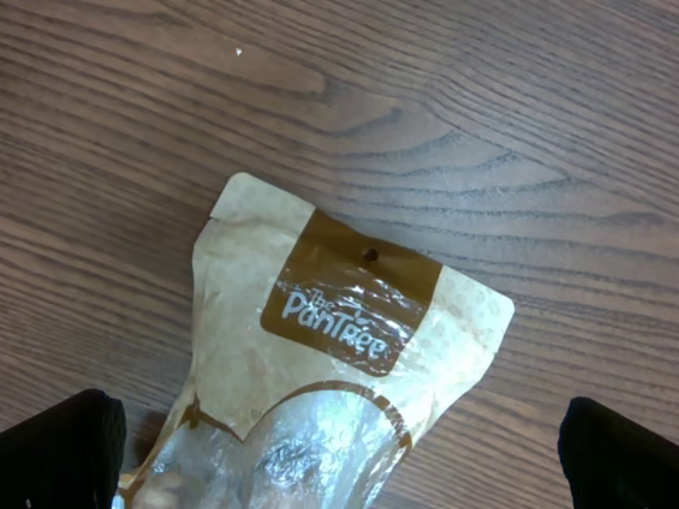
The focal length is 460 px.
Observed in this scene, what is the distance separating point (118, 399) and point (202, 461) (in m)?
0.067

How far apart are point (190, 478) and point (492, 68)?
244 millimetres

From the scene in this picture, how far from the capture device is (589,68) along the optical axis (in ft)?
0.744

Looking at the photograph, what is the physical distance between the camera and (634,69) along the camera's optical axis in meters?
0.227

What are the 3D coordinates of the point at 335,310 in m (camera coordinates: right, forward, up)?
(-0.002, 0.214, -0.026)

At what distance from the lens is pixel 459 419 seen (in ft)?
0.813

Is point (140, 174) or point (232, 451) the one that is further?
point (140, 174)

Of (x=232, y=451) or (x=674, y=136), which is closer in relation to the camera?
(x=232, y=451)

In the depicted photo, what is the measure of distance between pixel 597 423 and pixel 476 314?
0.471 ft

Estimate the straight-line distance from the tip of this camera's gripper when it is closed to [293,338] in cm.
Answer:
11.9

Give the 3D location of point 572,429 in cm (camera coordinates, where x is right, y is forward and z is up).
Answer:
(4.7, 9.2, -3.5)

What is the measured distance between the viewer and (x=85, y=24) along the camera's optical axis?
0.720 feet

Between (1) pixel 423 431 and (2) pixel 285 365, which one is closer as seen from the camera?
(2) pixel 285 365

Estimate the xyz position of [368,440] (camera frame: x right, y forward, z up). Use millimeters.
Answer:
(14, 225, -91)

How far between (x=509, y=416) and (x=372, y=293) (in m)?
0.109

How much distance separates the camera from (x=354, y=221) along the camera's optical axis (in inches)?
9.19

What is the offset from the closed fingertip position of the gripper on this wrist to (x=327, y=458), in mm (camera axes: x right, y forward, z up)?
(-5, 126, -65)

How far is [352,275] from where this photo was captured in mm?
214

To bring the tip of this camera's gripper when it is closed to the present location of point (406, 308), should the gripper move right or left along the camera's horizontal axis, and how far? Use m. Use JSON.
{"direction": "right", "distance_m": 0.033}

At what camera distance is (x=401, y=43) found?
0.224 m

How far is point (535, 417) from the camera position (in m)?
0.249

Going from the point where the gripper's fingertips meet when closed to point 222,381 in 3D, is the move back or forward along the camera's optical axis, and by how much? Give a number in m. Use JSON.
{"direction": "forward", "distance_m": 0.110}

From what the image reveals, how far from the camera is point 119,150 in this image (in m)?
0.227

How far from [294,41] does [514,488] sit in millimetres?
264

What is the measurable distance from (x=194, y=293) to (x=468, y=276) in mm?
137
